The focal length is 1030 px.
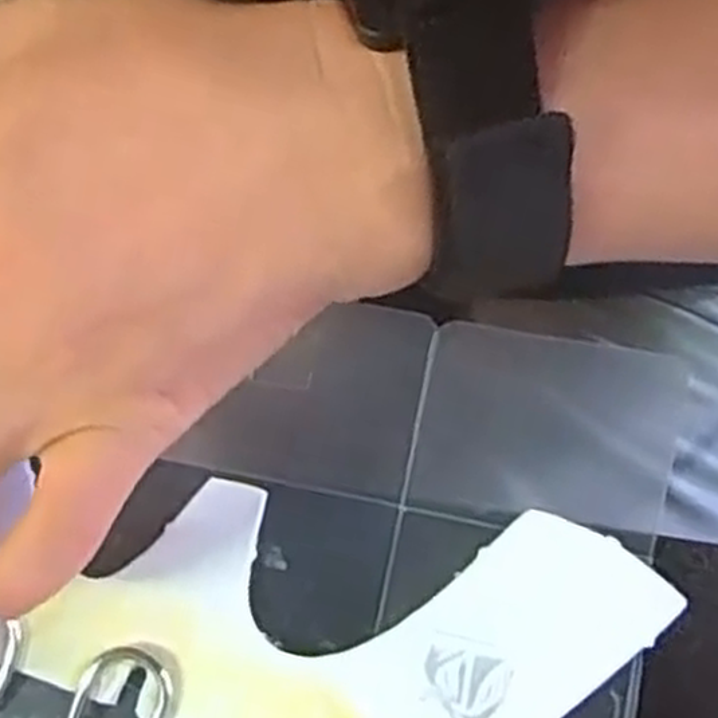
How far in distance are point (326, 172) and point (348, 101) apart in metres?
0.012

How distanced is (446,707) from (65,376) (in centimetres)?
10.3

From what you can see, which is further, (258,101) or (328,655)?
(328,655)

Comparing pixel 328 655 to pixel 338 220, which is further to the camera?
pixel 328 655

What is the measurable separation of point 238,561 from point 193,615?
0.015 m

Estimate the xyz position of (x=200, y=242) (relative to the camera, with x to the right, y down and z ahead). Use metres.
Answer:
(-0.027, -0.020, 0.179)

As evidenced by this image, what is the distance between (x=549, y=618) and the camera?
215mm

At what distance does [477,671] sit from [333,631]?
3.2 centimetres

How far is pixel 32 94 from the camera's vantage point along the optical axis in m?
0.182

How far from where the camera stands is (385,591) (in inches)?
8.86

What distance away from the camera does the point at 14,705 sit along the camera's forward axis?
0.219 m

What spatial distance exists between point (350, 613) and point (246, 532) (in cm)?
2.9

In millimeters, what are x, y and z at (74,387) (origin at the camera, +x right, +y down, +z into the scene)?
(-51, 5, 183)

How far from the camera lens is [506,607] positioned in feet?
0.709

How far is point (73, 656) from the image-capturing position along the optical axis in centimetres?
21.8

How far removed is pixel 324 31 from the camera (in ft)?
0.597

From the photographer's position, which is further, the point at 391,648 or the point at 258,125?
the point at 391,648

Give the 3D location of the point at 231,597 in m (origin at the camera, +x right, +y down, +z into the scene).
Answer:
(-0.028, 0.052, 0.221)

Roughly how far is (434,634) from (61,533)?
0.082m

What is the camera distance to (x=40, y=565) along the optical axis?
0.186 metres

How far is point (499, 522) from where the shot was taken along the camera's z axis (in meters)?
0.224
